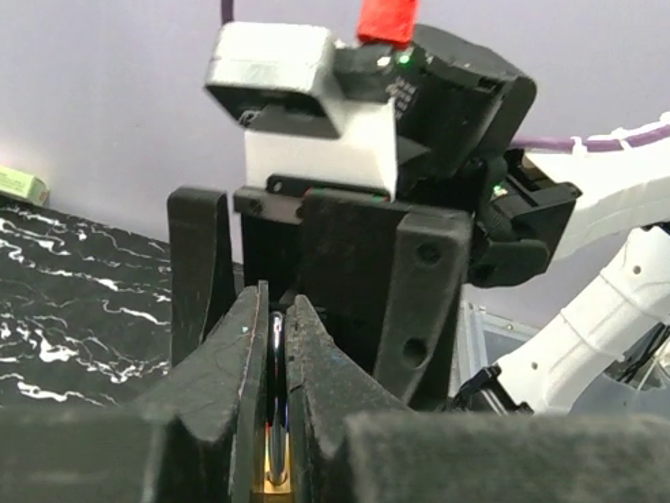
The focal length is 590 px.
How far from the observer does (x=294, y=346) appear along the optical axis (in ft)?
0.345

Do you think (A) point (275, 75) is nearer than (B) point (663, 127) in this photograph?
Yes

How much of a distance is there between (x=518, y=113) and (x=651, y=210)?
15.4 centimetres

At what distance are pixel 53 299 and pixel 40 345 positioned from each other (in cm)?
7.4

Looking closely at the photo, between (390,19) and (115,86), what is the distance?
63.2 centimetres

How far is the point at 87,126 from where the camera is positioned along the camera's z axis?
0.768 m

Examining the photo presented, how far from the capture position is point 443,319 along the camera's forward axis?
7.82 inches

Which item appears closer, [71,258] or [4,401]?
[4,401]

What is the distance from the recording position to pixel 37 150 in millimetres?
797

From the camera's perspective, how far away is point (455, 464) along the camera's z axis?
0.108 feet

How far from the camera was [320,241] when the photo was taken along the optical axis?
8.29 inches

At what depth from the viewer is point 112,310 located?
69.8 centimetres

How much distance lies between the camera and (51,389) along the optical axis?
0.582 metres

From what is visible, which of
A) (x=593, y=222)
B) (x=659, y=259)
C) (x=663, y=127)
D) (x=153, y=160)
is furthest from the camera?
(x=153, y=160)

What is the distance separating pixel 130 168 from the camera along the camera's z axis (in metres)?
0.798

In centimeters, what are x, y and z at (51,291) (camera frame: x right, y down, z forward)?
(-34.7, 4.8, 69.3)

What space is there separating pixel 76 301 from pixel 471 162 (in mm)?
567

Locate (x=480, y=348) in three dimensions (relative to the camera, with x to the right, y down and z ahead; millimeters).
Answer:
(196, 132, 831)

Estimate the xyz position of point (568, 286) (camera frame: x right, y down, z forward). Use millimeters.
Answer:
(325, 49, 857)

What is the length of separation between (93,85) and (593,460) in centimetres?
80.5

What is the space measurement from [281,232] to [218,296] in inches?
1.31

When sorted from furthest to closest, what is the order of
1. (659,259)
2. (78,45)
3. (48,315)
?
(78,45)
(48,315)
(659,259)

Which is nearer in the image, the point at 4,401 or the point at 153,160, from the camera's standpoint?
the point at 4,401
